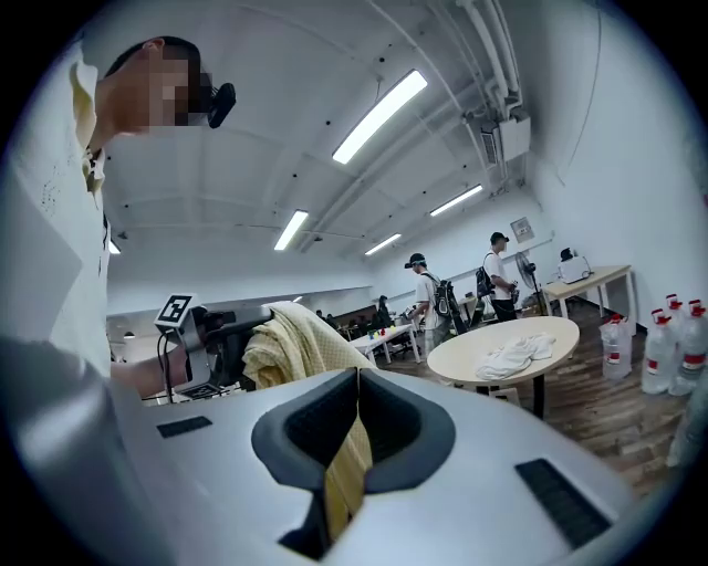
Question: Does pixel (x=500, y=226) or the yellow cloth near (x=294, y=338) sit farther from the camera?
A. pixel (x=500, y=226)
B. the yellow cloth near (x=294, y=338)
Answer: A

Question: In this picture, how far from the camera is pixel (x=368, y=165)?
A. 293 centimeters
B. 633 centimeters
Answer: A

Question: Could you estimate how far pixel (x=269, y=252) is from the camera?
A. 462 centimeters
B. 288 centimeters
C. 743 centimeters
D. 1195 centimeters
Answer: A

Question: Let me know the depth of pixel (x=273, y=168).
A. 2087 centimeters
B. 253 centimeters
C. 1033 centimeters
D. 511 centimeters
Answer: B

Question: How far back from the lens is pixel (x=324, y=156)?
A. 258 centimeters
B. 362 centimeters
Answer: A

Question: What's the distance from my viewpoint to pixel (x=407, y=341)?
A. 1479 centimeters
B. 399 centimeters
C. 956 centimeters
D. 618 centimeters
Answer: B

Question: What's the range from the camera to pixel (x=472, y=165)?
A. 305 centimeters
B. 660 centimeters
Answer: A

